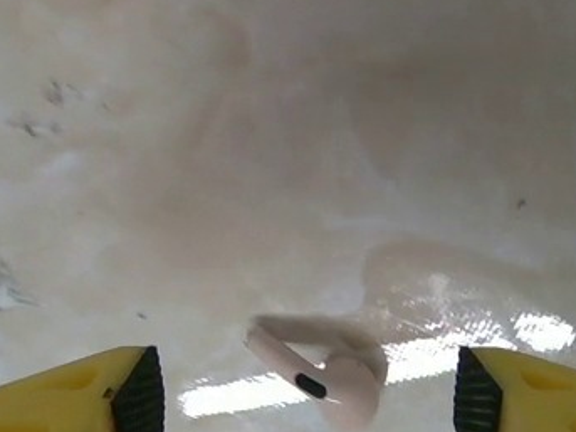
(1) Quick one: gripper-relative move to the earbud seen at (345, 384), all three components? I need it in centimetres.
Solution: right: 0.9 cm, down: 4.6 cm, forward: 4.3 cm
